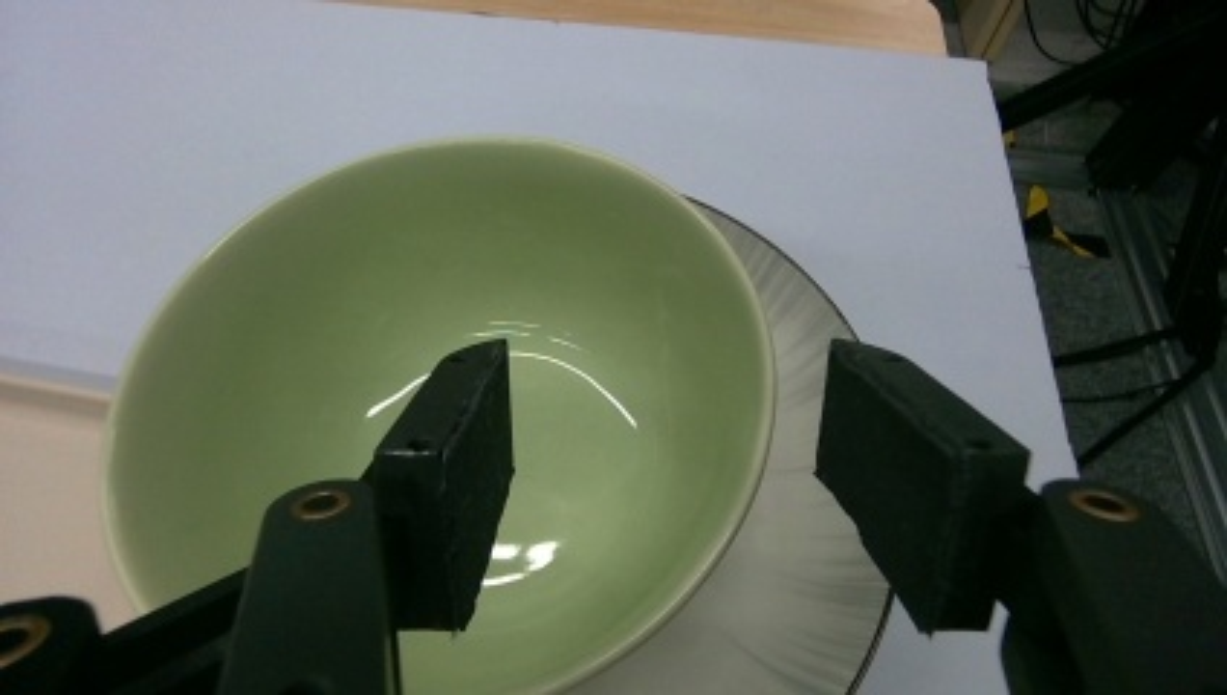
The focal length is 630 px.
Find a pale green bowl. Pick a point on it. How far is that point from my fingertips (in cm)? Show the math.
Where the fingertips would meet: pixel (662, 383), depth ≈ 11.2 cm
Pale green bowl: pixel (467, 241), depth ≈ 15.8 cm
Ahead = object depth - fingertip depth = 15.8 - 11.2 = 4.6 cm
Right of the fingertips ≈ -4.5 cm
Down from the fingertips ≈ -3.3 cm
Distance = √(ahead² + right² + down²) = √(4.6² + (-4.5)² + (-3.3)²) = 7.2 cm
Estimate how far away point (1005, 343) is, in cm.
19.8
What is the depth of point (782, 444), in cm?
17.4
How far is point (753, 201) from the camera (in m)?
0.234
